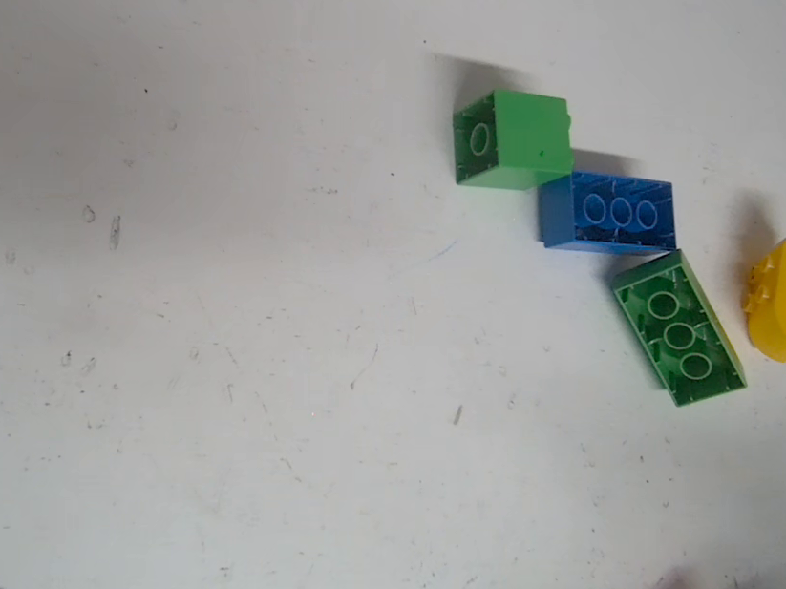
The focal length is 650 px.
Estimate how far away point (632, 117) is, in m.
0.340
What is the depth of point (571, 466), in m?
0.297
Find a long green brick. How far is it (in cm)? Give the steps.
Pixel: (670, 314)
Opposite edges: (643, 264), (713, 396)
Size in the image = sqrt((713 - 643)**2 + (396 - 264)**2) = 149 px
True size ~ 6.9 cm
Distance = focal length * true size / size in the image = 650 * 6.9 / 149 = 30.1 cm
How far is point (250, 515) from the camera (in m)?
0.239
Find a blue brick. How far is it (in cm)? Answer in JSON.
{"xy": [606, 215], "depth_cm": 29.9}
